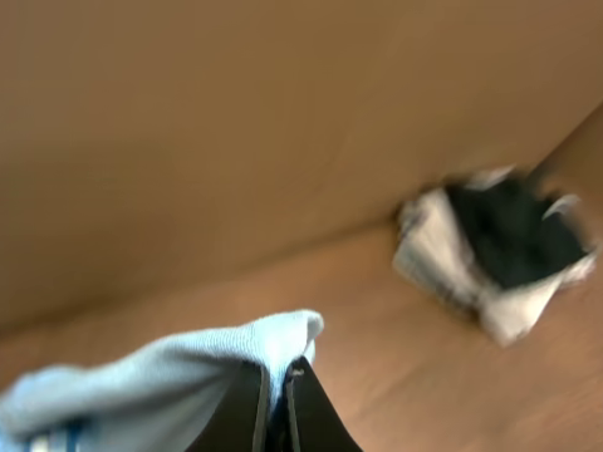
From where the picture was taken, pixel <471, 40> is about forty-six centimetres away.
Checking pixel <283, 49> against pixel <93, 240>, the one with less depth is pixel <283, 49>.
The depth at pixel <493, 92> is fifty-nine centimetres.
Pixel <368, 333> appears at a camera distance of sixty-five centimetres.
The real-world distance between pixel <493, 92> and pixel <489, 286> is approximately twenty-eight centimetres.
